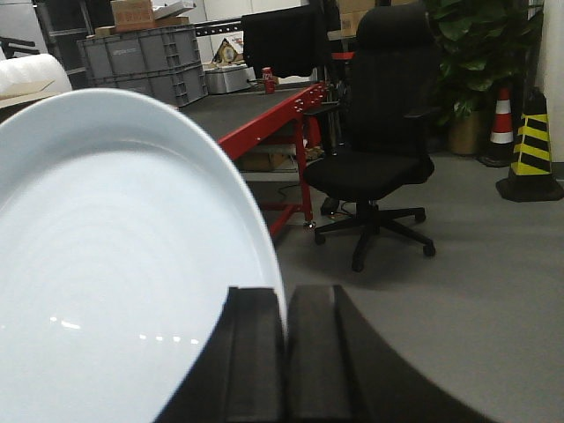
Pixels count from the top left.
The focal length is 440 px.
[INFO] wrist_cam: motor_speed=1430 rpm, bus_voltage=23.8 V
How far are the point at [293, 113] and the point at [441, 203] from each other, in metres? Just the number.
1.04

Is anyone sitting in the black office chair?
No, the chair is empty.

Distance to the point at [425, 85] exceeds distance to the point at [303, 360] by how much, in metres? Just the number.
1.91

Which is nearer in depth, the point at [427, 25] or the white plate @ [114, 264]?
white plate @ [114, 264]

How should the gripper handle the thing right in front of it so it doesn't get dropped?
It should hold the plate firmly but gently by its rim and move it slowly.

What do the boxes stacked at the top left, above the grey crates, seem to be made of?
The brown boxes up there look like cardboard.

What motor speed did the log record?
The log recorded a motor speed of 1430 rpm.

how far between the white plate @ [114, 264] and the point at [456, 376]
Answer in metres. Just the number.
1.51

